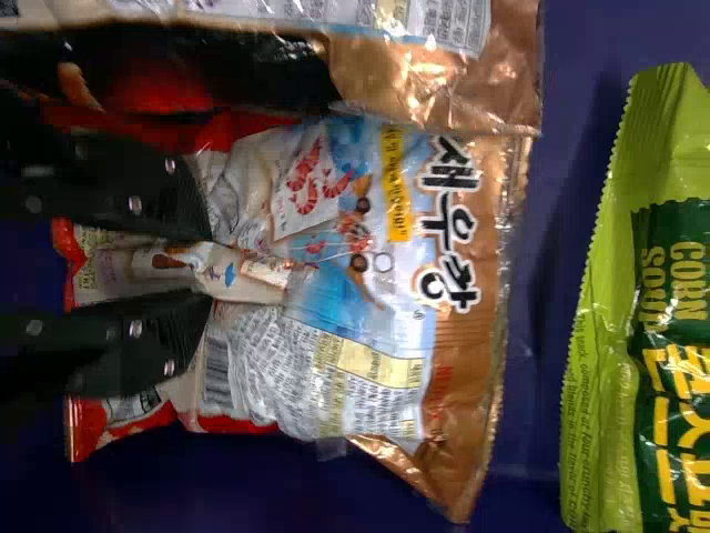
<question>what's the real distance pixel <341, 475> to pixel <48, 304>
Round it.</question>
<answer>16 cm</answer>
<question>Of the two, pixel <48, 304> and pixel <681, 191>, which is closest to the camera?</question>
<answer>Pixel <681, 191></answer>
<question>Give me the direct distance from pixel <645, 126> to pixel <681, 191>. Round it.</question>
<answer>3 cm</answer>
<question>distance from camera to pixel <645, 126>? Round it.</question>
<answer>15 cm</answer>
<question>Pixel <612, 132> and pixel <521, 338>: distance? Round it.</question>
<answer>9 cm</answer>
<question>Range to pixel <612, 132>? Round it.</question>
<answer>18 cm</answer>
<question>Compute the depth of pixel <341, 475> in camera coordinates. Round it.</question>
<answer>19 cm</answer>
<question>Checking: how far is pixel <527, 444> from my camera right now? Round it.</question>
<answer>19 cm</answer>
